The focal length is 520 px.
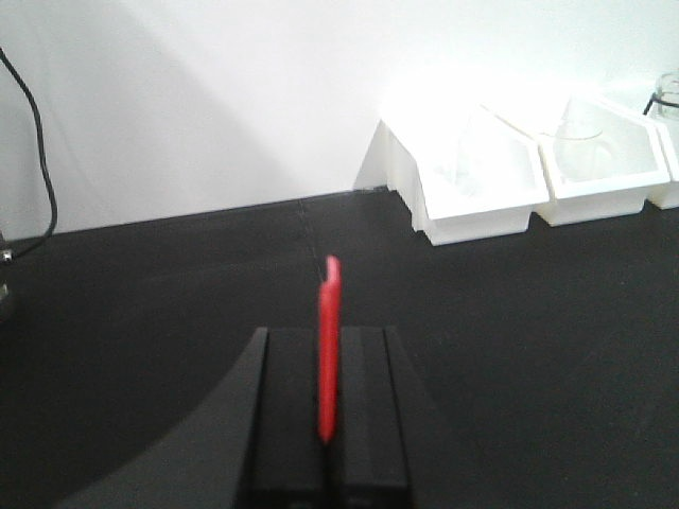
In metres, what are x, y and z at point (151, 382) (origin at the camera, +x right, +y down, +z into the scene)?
(-0.172, 0.147, 0.510)

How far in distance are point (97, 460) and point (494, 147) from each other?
1.986 ft

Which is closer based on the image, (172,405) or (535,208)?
(172,405)

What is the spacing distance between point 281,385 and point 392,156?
0.721m

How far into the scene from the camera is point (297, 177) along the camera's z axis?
828mm

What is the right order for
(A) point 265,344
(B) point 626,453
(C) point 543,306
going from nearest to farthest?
1. (A) point 265,344
2. (B) point 626,453
3. (C) point 543,306

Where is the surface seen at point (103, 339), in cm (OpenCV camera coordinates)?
(-24.5, 11.8, 57.3)

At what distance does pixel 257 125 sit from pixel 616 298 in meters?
0.519

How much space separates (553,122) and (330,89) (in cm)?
36.4

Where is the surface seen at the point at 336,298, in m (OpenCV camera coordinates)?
(0.002, 0.016, 0.125)

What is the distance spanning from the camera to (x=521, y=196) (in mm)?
646

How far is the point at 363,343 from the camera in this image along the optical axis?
106mm

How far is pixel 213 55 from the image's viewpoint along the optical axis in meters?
0.724

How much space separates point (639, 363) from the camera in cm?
48.0

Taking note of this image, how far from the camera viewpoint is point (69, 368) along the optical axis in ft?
1.758

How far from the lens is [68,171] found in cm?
76.2

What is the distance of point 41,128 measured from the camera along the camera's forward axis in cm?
69.6

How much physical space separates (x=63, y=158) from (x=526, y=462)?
694 millimetres

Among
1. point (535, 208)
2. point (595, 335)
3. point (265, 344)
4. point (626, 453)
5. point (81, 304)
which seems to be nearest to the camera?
point (265, 344)

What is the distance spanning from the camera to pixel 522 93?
0.827m

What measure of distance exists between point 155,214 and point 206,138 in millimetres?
148

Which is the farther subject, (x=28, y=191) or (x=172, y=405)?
(x=28, y=191)

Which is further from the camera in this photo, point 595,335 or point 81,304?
point 81,304
